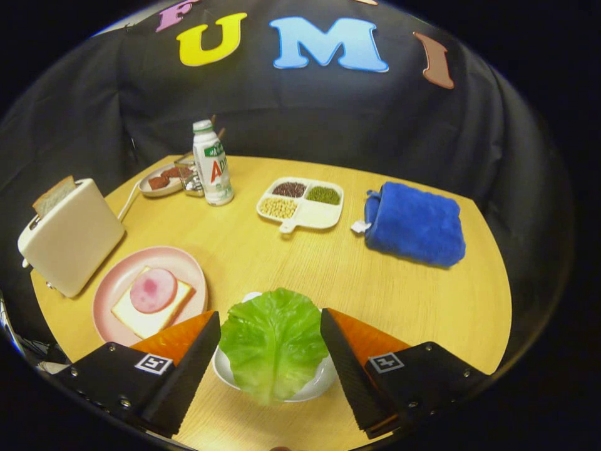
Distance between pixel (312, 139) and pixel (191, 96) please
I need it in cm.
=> 50.3 cm.
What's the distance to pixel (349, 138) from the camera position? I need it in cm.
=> 57.7 cm.
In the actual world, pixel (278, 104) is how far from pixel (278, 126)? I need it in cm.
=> 8.6 cm.
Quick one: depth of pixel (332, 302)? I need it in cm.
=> 24.2 cm.
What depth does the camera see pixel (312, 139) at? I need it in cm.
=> 60.7 cm.
